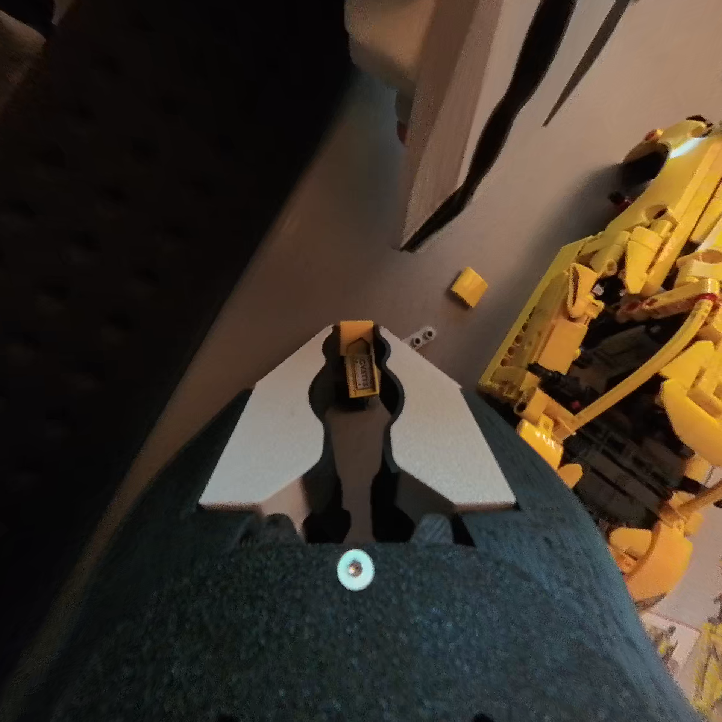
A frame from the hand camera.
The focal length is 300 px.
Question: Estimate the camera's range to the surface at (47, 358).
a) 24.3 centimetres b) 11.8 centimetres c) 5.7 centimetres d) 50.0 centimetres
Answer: b

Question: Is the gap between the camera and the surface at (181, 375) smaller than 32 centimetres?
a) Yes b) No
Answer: a

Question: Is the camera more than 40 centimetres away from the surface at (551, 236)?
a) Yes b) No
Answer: b

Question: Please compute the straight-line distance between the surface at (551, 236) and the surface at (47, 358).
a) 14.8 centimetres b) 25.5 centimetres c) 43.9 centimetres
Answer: b

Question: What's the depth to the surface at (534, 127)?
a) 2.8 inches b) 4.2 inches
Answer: b

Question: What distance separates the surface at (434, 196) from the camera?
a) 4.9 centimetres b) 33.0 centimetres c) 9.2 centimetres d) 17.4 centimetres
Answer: c

